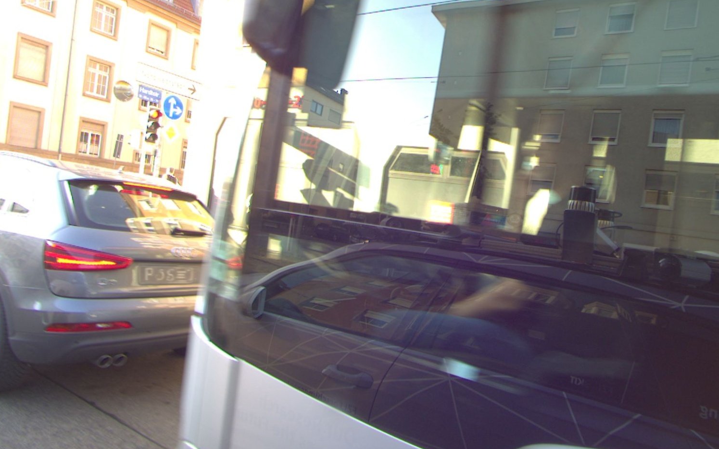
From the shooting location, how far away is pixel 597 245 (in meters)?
1.10

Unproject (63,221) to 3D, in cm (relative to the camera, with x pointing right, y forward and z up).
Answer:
(-192, 315, 2)

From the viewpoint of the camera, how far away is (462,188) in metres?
1.08

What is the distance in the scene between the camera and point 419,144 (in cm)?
119

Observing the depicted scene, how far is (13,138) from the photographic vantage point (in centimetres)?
2493

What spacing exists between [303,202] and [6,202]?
307 centimetres

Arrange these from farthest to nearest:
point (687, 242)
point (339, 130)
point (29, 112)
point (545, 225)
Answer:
point (29, 112) > point (339, 130) > point (545, 225) > point (687, 242)

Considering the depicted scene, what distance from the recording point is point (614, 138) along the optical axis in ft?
3.46

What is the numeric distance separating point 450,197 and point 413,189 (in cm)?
22

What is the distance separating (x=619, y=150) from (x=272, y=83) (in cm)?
91

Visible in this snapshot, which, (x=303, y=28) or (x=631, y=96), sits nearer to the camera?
(x=631, y=96)

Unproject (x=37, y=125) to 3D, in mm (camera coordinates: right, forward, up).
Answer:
(-17036, 25700, 5073)

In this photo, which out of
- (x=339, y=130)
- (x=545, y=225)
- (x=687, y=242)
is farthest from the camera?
(x=339, y=130)

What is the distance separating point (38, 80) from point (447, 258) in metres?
30.0

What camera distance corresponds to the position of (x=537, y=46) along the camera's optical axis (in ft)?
3.64

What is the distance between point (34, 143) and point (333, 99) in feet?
98.3

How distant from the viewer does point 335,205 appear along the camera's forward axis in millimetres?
1378

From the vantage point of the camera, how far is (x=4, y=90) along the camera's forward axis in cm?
2416

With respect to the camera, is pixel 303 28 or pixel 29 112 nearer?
pixel 303 28

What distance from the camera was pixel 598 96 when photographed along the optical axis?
993 mm

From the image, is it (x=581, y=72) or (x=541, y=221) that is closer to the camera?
(x=581, y=72)

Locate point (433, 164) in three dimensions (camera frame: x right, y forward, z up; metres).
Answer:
(0.19, 1.22, 0.15)

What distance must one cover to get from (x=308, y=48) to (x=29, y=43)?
3011 cm
